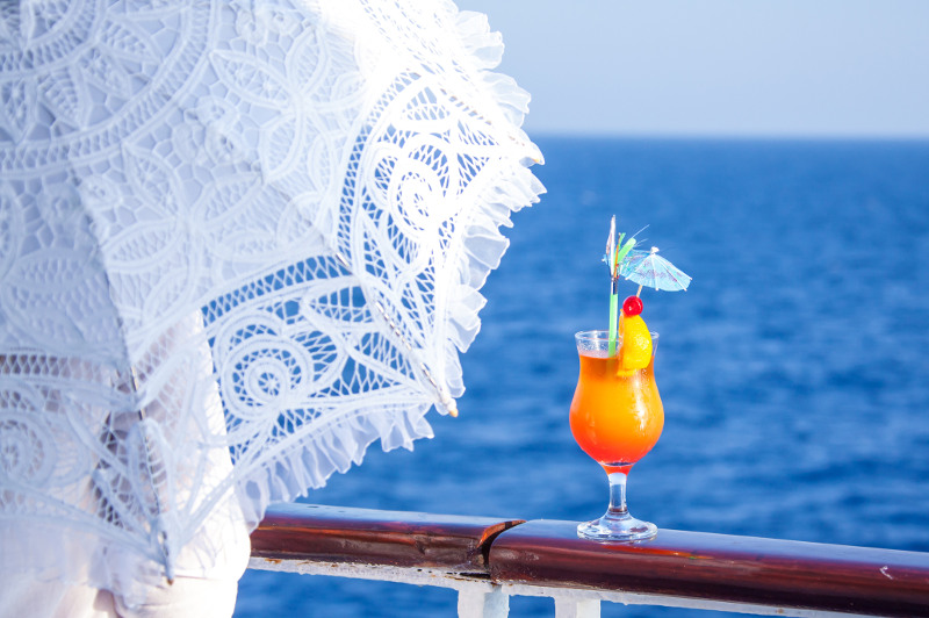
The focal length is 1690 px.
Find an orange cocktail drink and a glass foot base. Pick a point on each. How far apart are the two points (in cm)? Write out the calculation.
Orange cocktail drink: pixel (617, 418), depth ~ 148.3 cm
Glass foot base: pixel (617, 529), depth ~ 143.9 cm
Offset across the image ~ 9.1 cm
Depth offset = 148.3 - 143.9 = 4.4 cm
Straight-line distance = sqrt(offset across the image**2 + depth offset**2) = sqrt(9.1**2 + 4.4**2) = 10.1 cm
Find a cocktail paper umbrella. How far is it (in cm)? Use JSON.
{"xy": [653, 271], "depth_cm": 147.3}
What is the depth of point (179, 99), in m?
1.217
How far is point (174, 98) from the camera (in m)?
1.216
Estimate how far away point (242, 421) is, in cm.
120.2
